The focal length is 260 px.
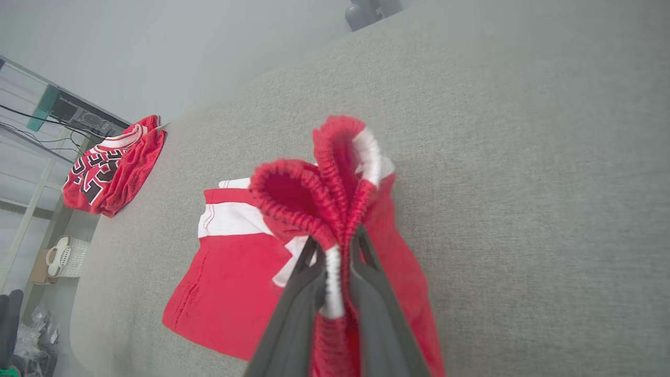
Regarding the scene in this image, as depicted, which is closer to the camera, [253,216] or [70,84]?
[253,216]

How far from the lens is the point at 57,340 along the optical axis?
1.180 meters

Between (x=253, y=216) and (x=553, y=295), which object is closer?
(x=553, y=295)

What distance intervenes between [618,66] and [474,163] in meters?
0.115

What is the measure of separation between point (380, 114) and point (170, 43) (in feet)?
2.242

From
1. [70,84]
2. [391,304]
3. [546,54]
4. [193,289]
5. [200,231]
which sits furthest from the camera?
[70,84]

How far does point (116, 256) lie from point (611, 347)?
0.564 metres

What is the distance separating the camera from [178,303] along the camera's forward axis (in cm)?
27.1

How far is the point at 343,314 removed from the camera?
0.264ft

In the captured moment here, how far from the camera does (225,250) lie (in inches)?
9.97

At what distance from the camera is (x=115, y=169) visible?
0.452 metres

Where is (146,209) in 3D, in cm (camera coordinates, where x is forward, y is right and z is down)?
(40.3, -29.6, 3.5)

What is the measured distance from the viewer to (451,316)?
0.153m

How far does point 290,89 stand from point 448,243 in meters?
0.269

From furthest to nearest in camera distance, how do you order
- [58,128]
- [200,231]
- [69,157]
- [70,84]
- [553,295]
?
1. [69,157]
2. [58,128]
3. [70,84]
4. [200,231]
5. [553,295]

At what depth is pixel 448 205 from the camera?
17.8 centimetres

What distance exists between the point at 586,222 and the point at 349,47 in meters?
0.285

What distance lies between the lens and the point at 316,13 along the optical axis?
56.3 centimetres

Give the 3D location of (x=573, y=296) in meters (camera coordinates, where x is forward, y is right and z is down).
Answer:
(0.131, 0.126, 0.057)

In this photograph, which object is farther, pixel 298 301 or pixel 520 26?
pixel 520 26

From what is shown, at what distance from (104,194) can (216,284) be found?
14.01 inches

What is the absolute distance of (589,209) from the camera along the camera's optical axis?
141 mm

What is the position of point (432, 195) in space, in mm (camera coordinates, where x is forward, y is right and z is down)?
(186, 71, 6)
